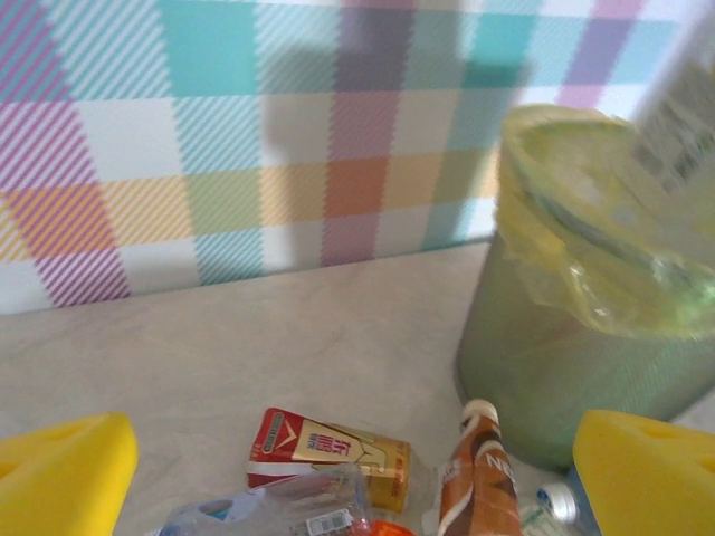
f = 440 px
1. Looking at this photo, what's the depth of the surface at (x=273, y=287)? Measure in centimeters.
Looks like 61.0cm.
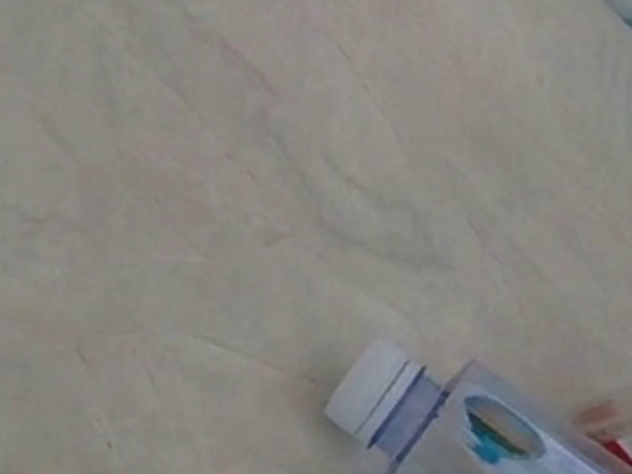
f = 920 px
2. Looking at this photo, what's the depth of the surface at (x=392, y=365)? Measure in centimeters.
Looks like 30.0cm.
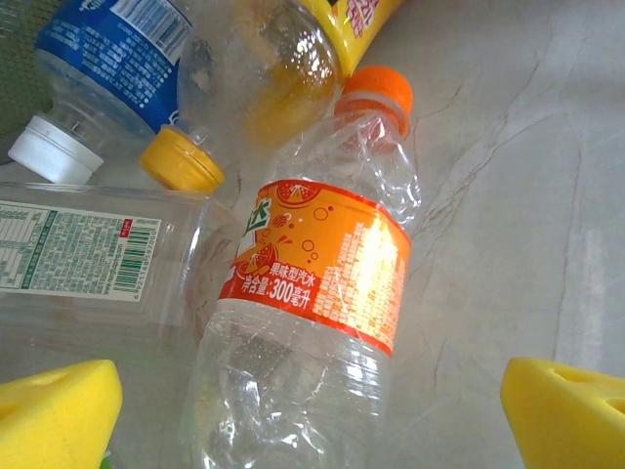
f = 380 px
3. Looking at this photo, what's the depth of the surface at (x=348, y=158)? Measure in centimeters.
Looks like 12.4cm.
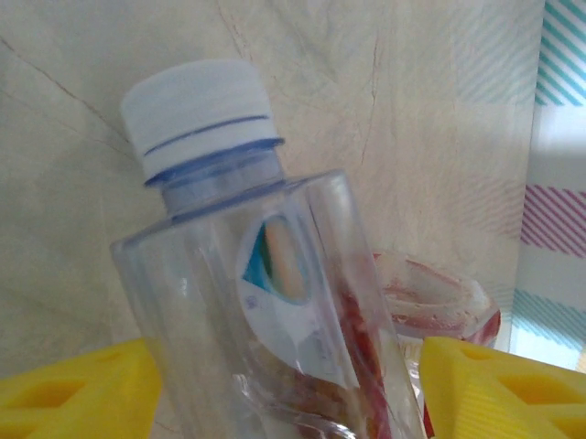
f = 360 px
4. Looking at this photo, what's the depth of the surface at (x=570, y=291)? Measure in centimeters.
Looks like 41.7cm.
